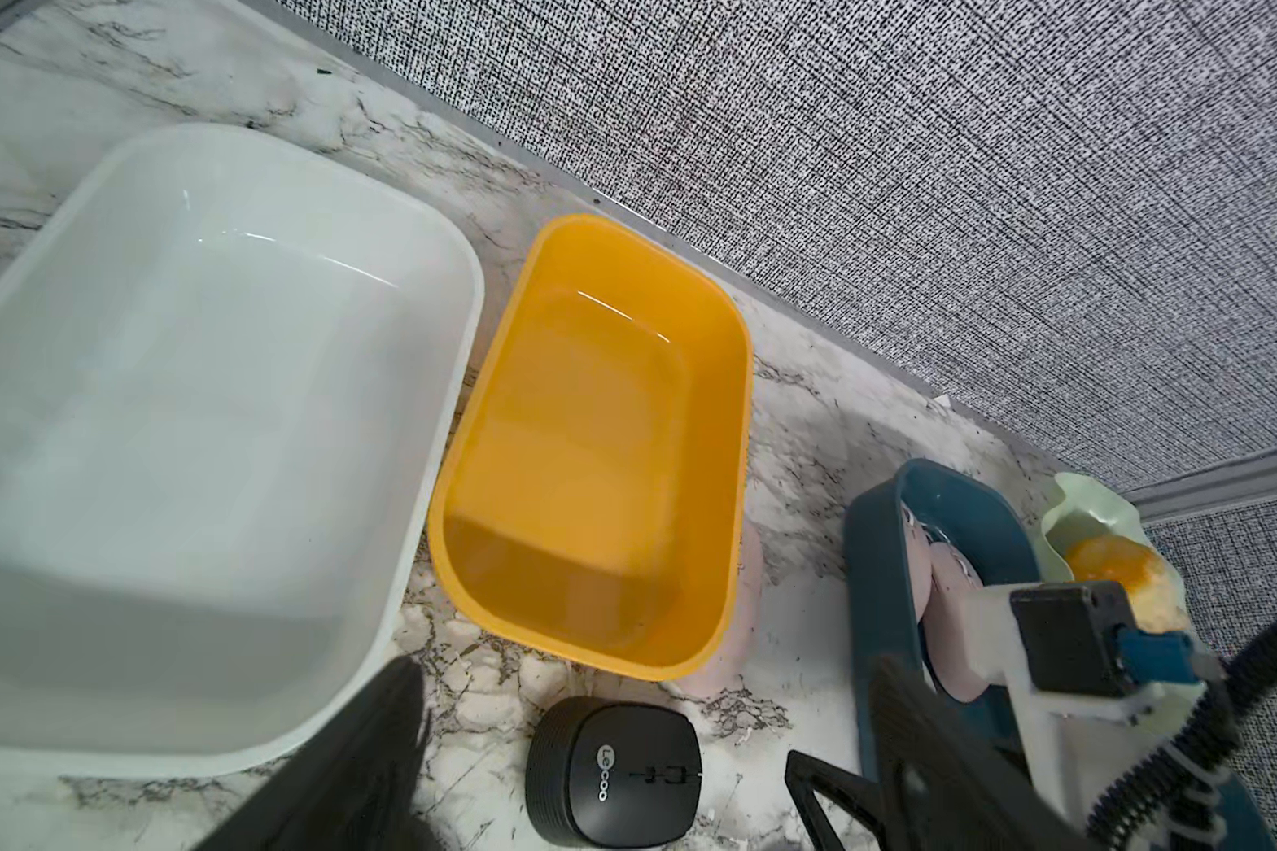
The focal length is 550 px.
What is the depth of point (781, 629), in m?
0.366
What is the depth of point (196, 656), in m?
0.225
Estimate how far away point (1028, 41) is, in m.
0.356
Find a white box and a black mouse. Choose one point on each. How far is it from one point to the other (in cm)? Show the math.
White box: pixel (175, 426), depth ≈ 25.3 cm
Black mouse: pixel (610, 770), depth ≈ 25.5 cm
Gap across the image ≈ 25.2 cm
Depth gap = 25.5 − 25.3 = 0.2 cm
Distance = √(gap across the image² + depth gap²) = √(25.2² + 0.2²) = 25.2 cm
